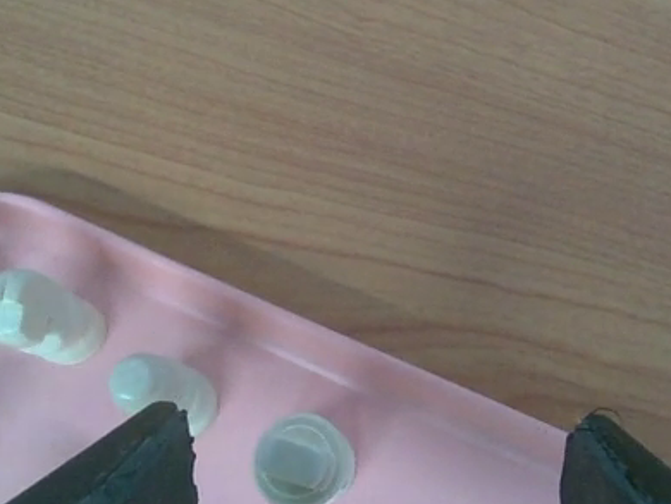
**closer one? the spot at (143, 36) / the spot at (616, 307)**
spot at (616, 307)

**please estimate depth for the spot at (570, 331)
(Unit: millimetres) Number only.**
171

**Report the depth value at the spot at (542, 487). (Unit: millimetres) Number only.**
157

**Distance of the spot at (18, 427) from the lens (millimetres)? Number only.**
168

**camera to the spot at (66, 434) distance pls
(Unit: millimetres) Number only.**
167

